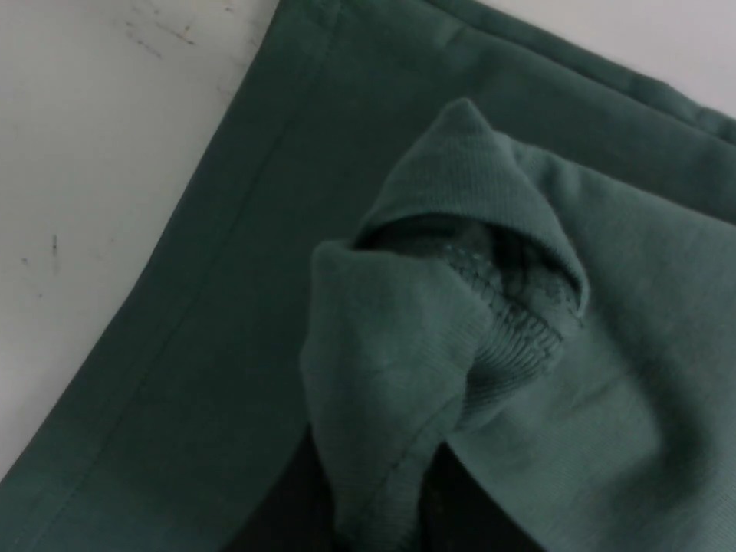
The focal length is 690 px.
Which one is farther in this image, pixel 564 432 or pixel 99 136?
pixel 99 136

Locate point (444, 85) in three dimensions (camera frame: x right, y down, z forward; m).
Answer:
(0.023, -0.058, 0.215)

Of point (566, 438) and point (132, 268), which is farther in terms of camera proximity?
point (132, 268)

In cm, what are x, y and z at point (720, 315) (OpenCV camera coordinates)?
(8.8, 1.0, 17.8)

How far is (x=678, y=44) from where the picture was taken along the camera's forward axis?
0.701ft

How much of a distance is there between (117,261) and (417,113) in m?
0.11

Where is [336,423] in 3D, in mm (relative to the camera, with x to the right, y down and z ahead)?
(-4, 20, 94)

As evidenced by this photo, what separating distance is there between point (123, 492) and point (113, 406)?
27 mm

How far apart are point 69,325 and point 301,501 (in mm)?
176

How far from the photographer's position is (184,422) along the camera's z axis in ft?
0.68

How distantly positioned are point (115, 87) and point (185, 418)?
0.12 m

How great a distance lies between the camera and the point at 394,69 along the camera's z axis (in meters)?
0.22

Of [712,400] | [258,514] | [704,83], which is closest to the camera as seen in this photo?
[258,514]

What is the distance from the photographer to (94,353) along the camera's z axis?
22.8 centimetres

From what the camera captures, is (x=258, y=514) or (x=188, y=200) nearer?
(x=258, y=514)

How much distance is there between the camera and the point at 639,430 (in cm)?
18.0

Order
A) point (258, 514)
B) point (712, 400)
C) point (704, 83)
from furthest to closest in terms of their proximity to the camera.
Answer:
point (704, 83), point (712, 400), point (258, 514)

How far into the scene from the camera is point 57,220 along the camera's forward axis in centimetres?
24.3

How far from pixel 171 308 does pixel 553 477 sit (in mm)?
124

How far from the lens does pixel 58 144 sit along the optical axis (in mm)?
246

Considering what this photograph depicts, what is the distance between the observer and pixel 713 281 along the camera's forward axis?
0.591 ft

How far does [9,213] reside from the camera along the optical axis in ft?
0.81
